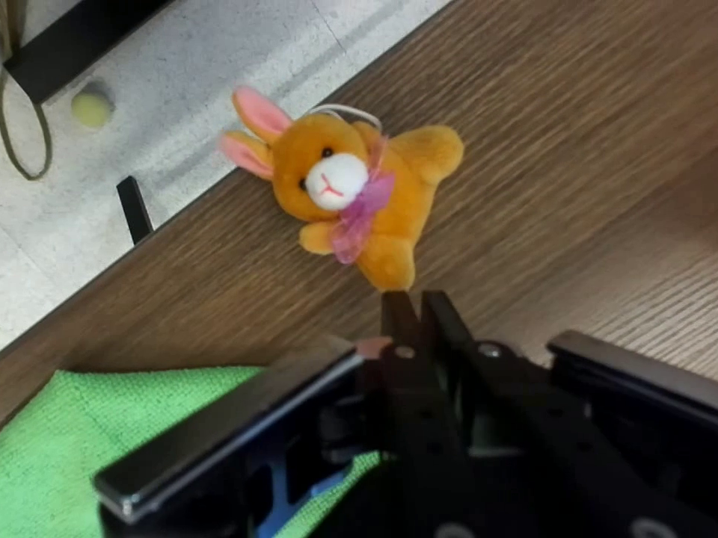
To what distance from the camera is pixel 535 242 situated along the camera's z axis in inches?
9.43

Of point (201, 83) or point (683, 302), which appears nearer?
point (683, 302)

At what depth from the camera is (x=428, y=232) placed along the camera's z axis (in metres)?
0.231

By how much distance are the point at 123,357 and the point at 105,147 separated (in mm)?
768

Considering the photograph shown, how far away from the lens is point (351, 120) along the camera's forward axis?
0.699 feet

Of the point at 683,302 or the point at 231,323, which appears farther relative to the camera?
the point at 683,302

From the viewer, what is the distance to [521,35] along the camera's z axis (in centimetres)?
21.3

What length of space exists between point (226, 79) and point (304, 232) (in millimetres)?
766

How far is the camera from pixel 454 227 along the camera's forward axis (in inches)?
9.14

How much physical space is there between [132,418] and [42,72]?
0.796 m

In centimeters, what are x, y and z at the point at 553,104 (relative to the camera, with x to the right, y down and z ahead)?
(7.7, -6.6, 22.2)

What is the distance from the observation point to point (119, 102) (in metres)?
0.870

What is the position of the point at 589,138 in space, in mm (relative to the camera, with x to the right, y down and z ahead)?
(94, -53, 229)

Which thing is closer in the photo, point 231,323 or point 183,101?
point 231,323

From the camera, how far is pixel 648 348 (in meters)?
0.261

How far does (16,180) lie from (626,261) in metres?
0.950

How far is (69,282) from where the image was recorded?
94.8 centimetres
